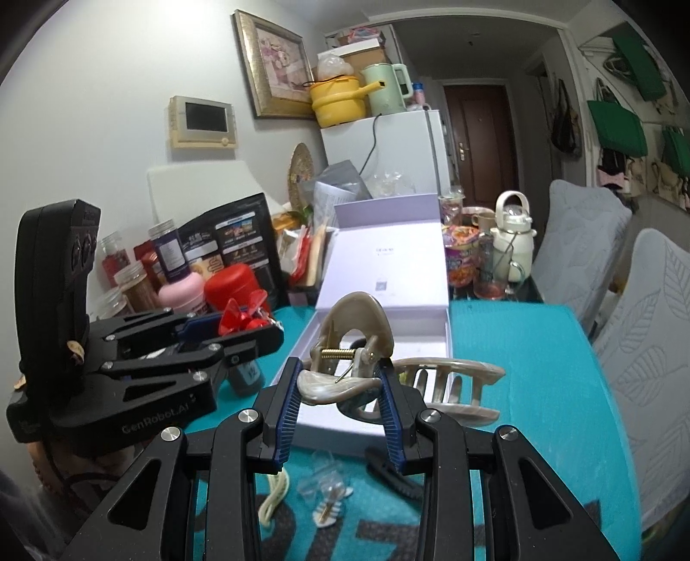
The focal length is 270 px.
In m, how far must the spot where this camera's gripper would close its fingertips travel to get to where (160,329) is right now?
0.12

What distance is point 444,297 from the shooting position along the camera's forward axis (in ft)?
1.28

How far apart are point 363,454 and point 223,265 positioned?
17.14 inches

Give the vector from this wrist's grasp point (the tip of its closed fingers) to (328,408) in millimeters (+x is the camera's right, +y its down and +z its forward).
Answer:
(-16, 117, 206)

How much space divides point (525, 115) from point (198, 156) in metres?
3.56

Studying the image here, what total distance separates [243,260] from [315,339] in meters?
0.23

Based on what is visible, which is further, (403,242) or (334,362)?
(403,242)

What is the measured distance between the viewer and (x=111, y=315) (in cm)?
30.1

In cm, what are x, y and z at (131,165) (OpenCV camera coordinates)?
(-45.2, -28.1, 39.6)

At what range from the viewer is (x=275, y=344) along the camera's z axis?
16.1 centimetres

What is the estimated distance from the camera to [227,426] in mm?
71

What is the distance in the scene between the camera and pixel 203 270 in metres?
0.50

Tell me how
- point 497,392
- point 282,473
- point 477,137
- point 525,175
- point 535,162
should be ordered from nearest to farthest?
1. point 282,473
2. point 497,392
3. point 535,162
4. point 525,175
5. point 477,137

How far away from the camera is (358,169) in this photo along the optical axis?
1.03 metres

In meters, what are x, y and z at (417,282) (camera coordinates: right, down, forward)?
(0.129, -0.019, 0.423)

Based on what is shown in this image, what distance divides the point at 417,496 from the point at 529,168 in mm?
3687

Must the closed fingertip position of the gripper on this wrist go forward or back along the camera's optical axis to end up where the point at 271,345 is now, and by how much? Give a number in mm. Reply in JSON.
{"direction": "forward", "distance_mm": 30}

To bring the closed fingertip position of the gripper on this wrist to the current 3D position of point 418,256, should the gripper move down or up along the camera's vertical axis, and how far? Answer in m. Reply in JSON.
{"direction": "up", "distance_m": 0.104}

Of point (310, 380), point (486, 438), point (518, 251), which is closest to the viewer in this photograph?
point (486, 438)

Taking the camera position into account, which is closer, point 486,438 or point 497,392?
point 486,438

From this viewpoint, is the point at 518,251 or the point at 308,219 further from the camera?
the point at 308,219

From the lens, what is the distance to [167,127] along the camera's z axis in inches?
17.85

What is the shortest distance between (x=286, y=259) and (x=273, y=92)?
2.206ft

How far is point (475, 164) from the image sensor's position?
3037mm

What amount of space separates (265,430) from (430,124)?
1.10 metres

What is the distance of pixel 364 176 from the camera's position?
1.04 meters

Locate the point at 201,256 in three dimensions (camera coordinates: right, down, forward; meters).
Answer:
(-0.285, -0.079, 0.496)
